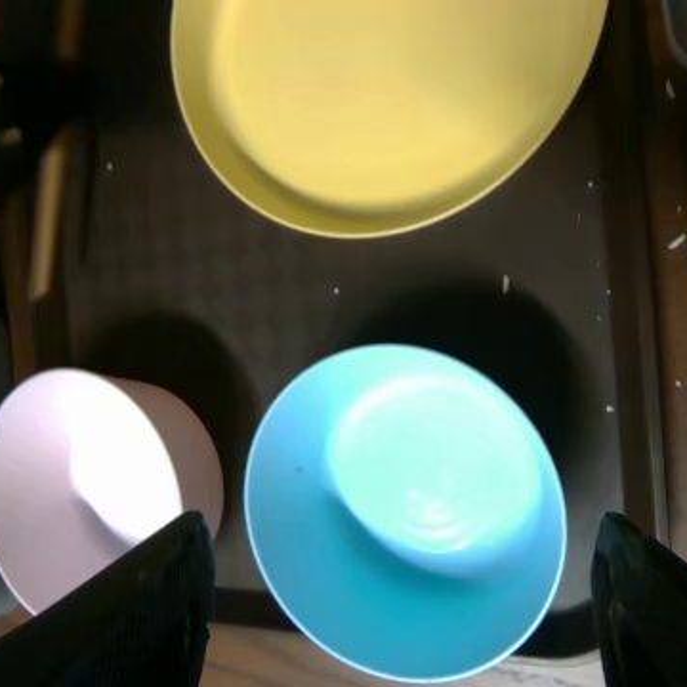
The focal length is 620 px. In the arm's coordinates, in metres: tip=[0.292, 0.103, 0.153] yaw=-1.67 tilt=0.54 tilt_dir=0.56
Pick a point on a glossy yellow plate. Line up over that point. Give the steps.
Glossy yellow plate: pixel (369, 105)
Spot straight below the gripper: (535, 425)
Offset right in the picture ≈ -0.070 m
Offset up in the picture ≈ 0.134 m
Picture right, in the arm's axes = (cos(yaw), sin(yaw)) = (cos(-1.67), sin(-1.67)) = (-0.099, -0.995)
Picture up, in the arm's axes = (-sin(yaw), cos(yaw)) = (0.995, -0.099)
Move = offset right * picture right + offset up * picture up = -0.070 * (-0.099, -0.995) + 0.134 * (0.995, -0.099) = (0.140, 0.056) m
Goal = tip + move = (0.292, 0.103) + (0.140, 0.056) = (0.432, 0.159) m
Length of the move = sqrt(0.140^2 + 0.056^2) = 0.151 m
Lined up before moving (within 0.02 m)? 0.151 >= 0.02, so no
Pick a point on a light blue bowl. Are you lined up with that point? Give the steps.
Light blue bowl: pixel (407, 504)
Spot straight below the gripper: (535, 425)
Offset right in the picture ≈ -0.054 m
Offset up in the picture ≈ -0.036 m
Picture right, in the arm's axes = (cos(yaw), sin(yaw)) = (cos(-1.67), sin(-1.67)) = (-0.099, -0.995)
Picture up, in the arm's axes = (-sin(yaw), cos(yaw)) = (0.995, -0.099)
Move = offset right * picture right + offset up * picture up = -0.054 * (-0.099, -0.995) + (-0.036) * (0.995, -0.099) = (-0.030, 0.057) m
Goal = tip + move = (0.292, 0.103) + (-0.030, 0.057) = (0.262, 0.160) m
Length of the move = sqrt((-0.030)^2 + 0.057^2) = 0.064 m
Lined up (within 0.02 m)? 0.064 >= 0.02, so no
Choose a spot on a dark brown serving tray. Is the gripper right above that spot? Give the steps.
Dark brown serving tray: pixel (216, 298)
Spot straight below the gripper: (535, 425)
Offset right in the picture ≈ -0.150 m
Offset up in the picture ≈ 0.052 m
Picture right, in the arm's axes = (cos(yaw), sin(yaw)) = (cos(-1.67), sin(-1.67)) = (-0.099, -0.995)
Picture up, in the arm's axes = (-sin(yaw), cos(yaw)) = (0.995, -0.099)
Move = offset right * picture right + offset up * picture up = -0.150 * (-0.099, -0.995) + 0.052 * (0.995, -0.099) = (0.067, 0.144) m
Goal = tip + move = (0.292, 0.103) + (0.067, 0.144) = (0.359, 0.247) m
Length of the move = sqrt(0.067^2 + 0.144^2) = 0.159 m
Lined up (within 0.02 m)? 0.159 >= 0.02, so no
